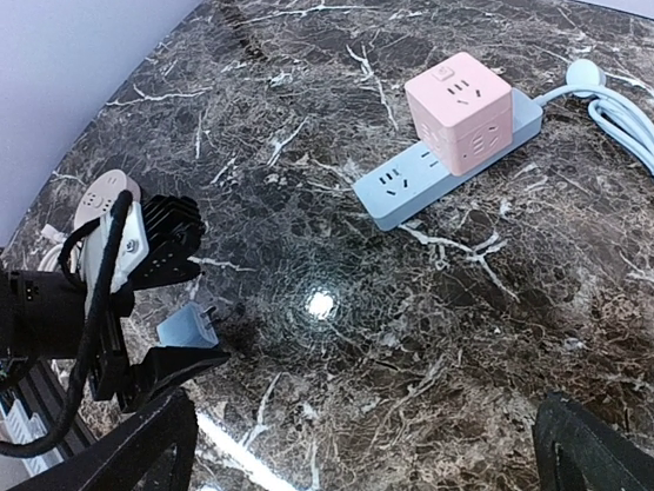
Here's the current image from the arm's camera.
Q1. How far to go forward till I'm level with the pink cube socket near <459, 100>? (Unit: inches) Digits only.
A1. 8.3

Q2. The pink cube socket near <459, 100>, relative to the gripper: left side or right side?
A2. right

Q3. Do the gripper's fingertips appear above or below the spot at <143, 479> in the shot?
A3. above

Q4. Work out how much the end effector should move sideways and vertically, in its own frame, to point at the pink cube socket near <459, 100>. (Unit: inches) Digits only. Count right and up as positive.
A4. [2.5, 1.7]

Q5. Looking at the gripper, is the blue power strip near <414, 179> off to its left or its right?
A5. right

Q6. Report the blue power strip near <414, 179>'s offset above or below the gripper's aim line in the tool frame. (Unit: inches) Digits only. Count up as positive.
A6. -1.0

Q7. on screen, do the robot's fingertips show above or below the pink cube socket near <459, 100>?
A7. below

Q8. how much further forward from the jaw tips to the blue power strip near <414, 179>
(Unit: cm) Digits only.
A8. 23.4

